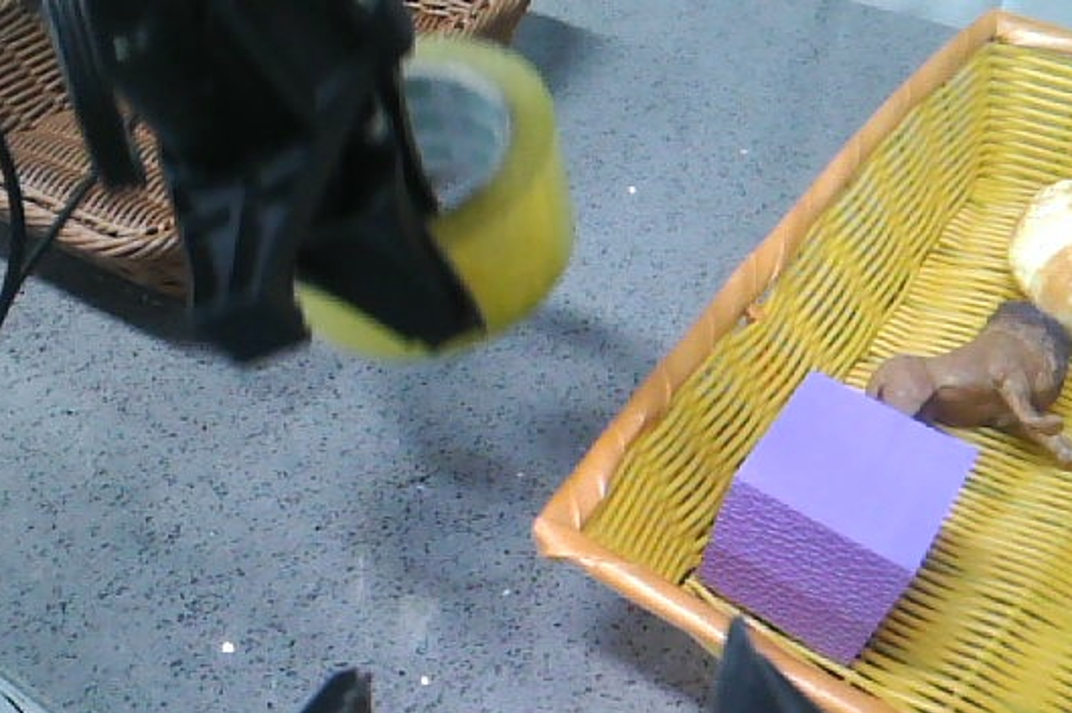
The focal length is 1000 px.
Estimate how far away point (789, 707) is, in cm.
9.7
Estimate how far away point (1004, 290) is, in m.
0.459
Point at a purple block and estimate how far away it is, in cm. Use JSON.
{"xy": [835, 507], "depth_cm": 30.4}
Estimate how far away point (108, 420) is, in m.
0.434
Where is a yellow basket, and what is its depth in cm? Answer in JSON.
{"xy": [1020, 683], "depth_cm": 33.8}
